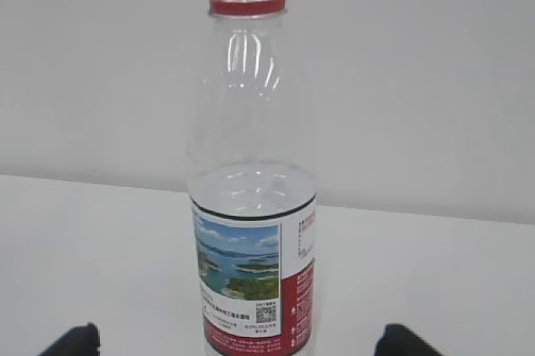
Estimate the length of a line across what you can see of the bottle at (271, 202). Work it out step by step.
True span ~ 5.9 cm
Edges: (191, 202), (316, 202)
Span in pixels = 316 - 191 = 125 px
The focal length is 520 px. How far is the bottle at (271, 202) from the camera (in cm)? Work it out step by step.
Distance from the camera = focal length * true span / span in pixels = 520 * 5.9 / 125 = 24.5 cm
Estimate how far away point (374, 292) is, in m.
0.387
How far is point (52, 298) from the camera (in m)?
0.399
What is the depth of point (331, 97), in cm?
46.4
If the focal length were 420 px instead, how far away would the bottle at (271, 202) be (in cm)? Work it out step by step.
Distance from the camera = focal length * true span / span in pixels = 420 * 5.9 / 125 = 19.8 cm
